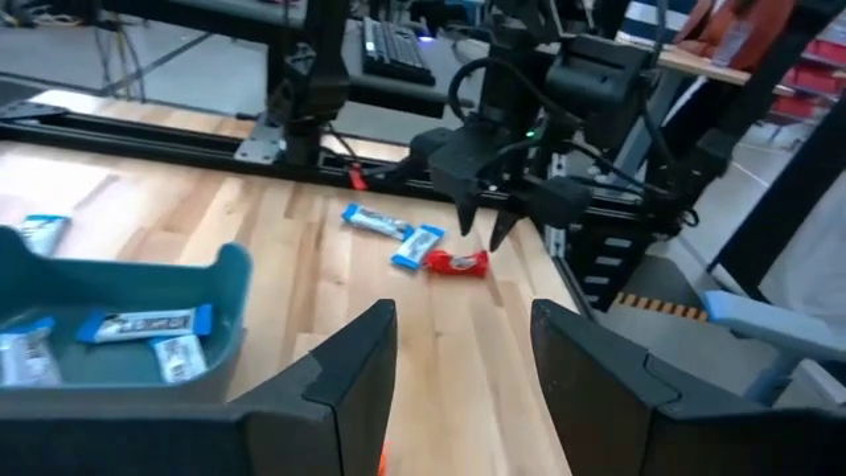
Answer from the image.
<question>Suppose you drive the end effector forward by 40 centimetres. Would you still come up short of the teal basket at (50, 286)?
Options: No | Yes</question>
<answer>No</answer>
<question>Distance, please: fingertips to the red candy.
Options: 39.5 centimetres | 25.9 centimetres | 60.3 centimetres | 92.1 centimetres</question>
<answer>39.5 centimetres</answer>
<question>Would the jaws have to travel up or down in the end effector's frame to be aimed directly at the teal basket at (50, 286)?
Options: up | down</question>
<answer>down</answer>
